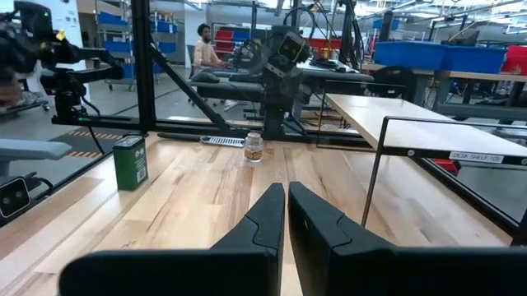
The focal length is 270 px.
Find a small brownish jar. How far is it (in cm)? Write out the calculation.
Position in the image: (253, 148)
Endpoints: (253, 131), (253, 161)
Span in pixels = 161 - 131 = 30 px
Actual span ≈ 6.7 cm
Distance from the camera = focal length · actual span / span in pixels = 270 · 6.7 / 30 = 60.3 cm
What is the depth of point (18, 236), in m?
0.336
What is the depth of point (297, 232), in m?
0.087
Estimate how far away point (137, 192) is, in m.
0.453
